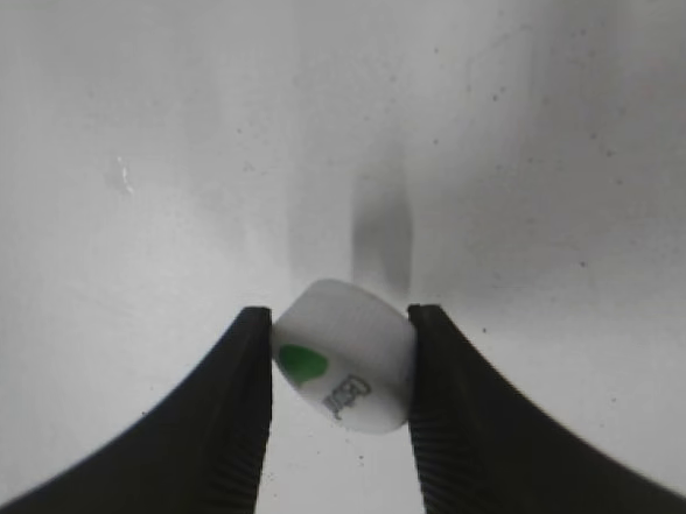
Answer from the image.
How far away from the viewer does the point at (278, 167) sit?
about 126 mm

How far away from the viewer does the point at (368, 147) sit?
about 118 mm

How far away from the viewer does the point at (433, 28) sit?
about 104 mm

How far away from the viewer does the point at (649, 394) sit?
about 122 mm

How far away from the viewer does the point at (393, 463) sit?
about 153 mm

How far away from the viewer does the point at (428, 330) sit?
about 105 mm

